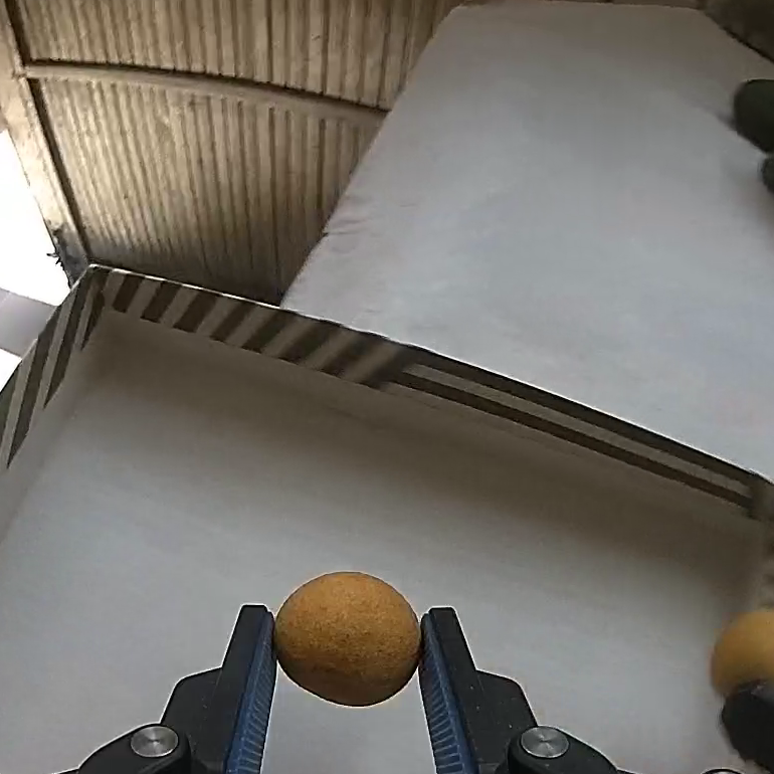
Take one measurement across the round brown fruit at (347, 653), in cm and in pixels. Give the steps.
Actual span: about 2.6 cm
Edge pixels: (347, 572), (347, 706)
Span in the image = 706 - 572 = 134 px
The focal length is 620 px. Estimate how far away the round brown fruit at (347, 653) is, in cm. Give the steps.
Distance from the camera = focal length * actual span / span in the image = 620 * 2.6 / 134 = 12.0 cm
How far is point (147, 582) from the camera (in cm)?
16.1
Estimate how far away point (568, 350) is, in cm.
20.5
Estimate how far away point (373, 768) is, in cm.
14.5
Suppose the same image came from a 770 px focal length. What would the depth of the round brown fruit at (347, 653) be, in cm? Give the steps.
Distance from the camera = focal length * actual span / span in the image = 770 * 2.6 / 134 = 14.9 cm
